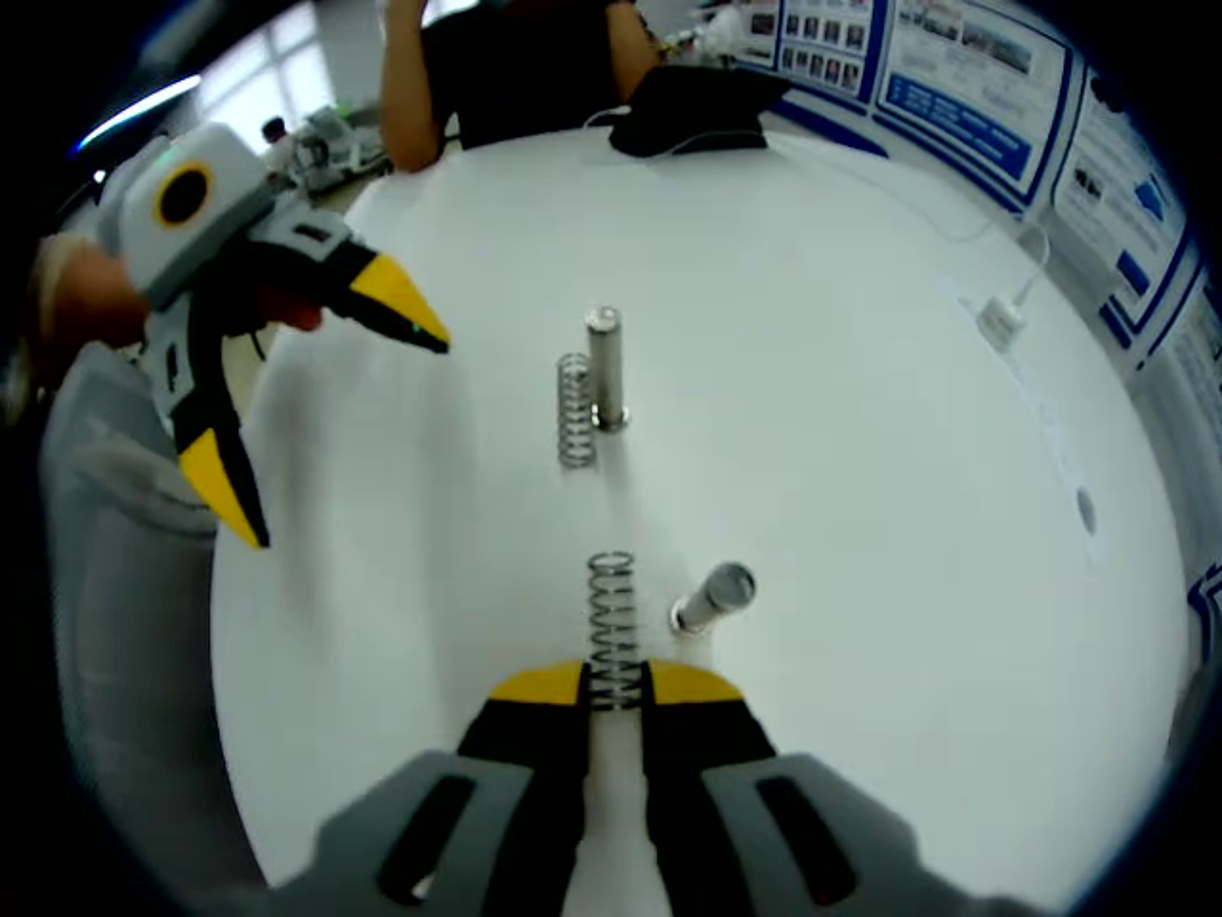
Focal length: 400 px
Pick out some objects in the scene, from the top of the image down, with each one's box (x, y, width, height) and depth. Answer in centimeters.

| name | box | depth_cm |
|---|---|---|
| silver metal pin | [586, 306, 44, 126] | 12.3 |
| silver metal pin | [668, 562, 88, 72] | 8.4 |

